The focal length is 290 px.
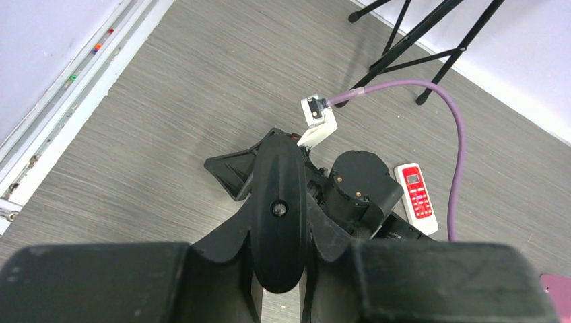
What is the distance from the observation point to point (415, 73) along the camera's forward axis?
0.65 meters

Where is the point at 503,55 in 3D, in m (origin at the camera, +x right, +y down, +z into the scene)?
(0.498, -0.244, 0.657)

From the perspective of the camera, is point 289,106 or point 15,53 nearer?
point 15,53

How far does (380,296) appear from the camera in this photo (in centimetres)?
3.1

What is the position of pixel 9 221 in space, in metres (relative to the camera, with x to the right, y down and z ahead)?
(-0.327, 0.071, 0.341)

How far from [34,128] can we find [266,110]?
327mm

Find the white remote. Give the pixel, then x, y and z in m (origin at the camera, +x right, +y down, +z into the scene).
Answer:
[417,198], at (0.244, 0.066, 0.533)

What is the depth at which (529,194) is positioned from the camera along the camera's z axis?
675mm

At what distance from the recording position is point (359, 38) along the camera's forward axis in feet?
2.02

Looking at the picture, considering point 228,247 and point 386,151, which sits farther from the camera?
point 386,151

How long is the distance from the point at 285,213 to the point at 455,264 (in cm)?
5.1

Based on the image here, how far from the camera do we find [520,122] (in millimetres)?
734

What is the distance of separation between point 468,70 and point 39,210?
0.88 meters

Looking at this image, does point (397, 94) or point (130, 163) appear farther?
point (397, 94)

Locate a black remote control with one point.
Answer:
(400, 229)

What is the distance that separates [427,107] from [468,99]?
140mm

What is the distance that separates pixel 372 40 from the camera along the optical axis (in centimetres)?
62.6

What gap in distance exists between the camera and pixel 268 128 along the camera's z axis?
1.592ft

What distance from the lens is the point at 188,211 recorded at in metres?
0.41
